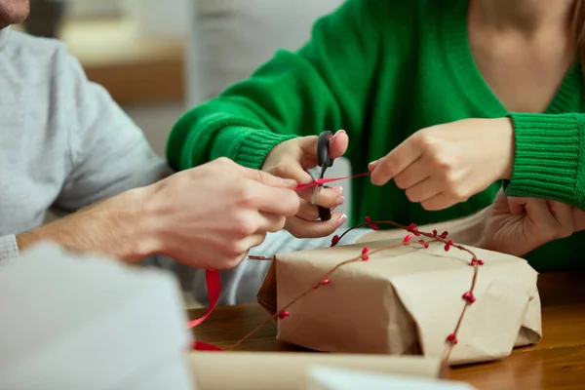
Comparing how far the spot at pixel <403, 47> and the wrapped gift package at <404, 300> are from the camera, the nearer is the wrapped gift package at <404, 300>.
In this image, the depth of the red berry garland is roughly 1.15 m.
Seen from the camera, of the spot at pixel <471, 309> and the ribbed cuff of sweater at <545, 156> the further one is the ribbed cuff of sweater at <545, 156>.
